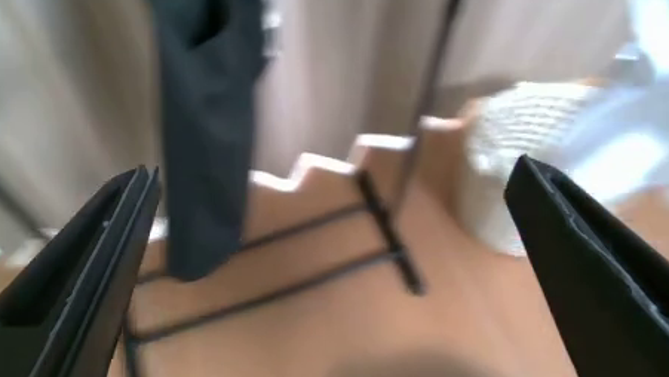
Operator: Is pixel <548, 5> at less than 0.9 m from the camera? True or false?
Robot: False
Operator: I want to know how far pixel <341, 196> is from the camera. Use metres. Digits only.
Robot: 1.45
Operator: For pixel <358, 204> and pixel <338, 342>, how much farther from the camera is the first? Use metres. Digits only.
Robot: 0.21
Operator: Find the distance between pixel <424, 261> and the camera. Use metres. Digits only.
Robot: 1.36
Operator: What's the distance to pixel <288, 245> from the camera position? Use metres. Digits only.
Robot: 1.35
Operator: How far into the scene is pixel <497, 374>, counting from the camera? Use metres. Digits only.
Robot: 1.21
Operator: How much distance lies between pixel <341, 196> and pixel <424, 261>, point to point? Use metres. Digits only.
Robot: 0.30
